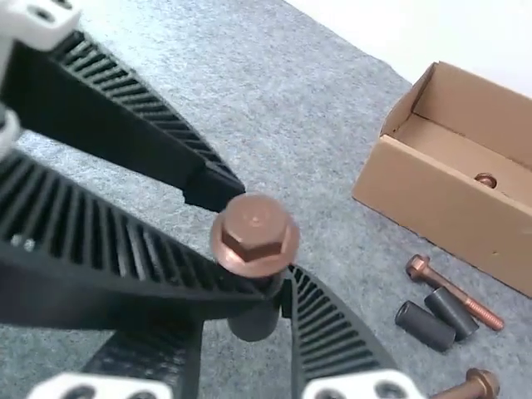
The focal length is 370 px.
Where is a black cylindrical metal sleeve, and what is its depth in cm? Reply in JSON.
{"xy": [412, 319], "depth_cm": 24.4}
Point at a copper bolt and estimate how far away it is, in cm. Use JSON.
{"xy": [418, 269], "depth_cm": 27.3}
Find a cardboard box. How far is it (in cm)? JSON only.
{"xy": [459, 126], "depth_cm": 42.6}
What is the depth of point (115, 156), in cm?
10.8
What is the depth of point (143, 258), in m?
0.08
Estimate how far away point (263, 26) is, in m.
0.53
